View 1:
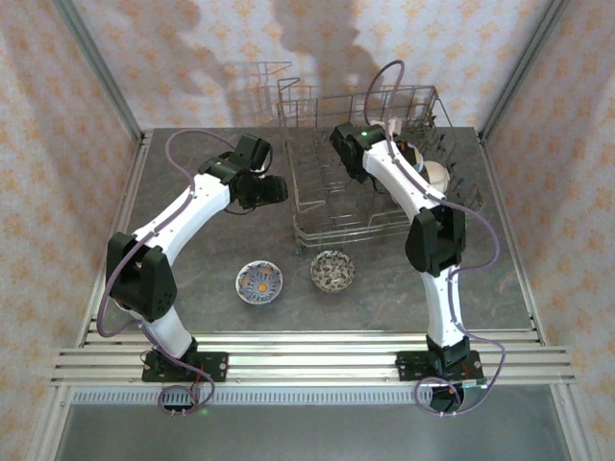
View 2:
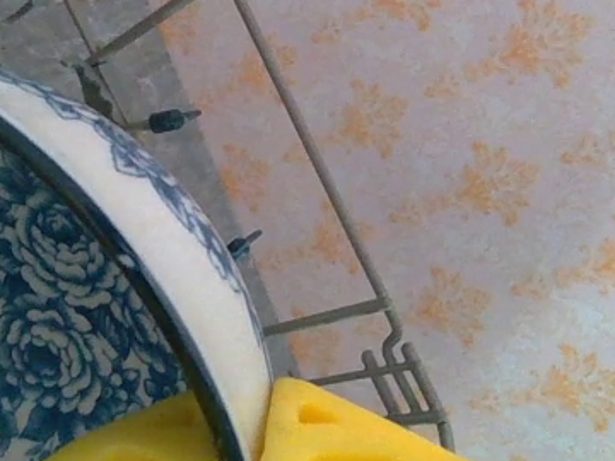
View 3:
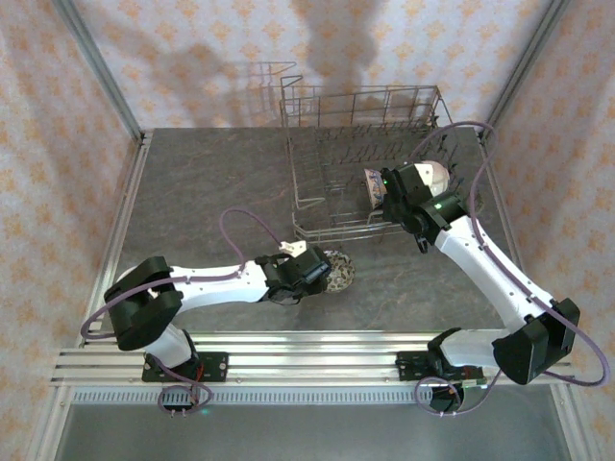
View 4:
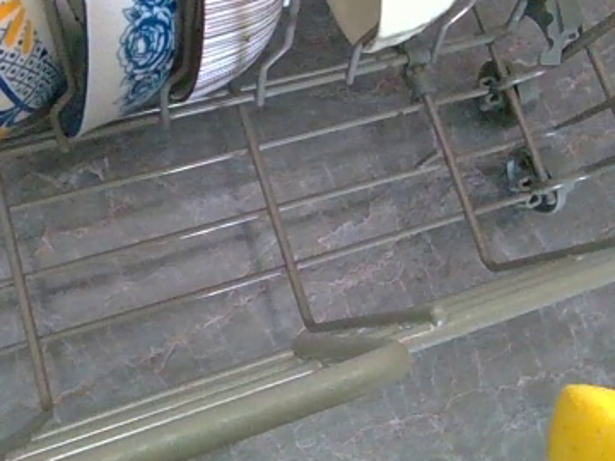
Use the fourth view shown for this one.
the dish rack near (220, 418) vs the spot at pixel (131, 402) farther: spot at pixel (131, 402)
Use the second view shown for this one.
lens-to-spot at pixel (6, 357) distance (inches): 5
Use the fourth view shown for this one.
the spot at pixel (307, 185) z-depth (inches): 13
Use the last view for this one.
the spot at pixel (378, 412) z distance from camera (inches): 13
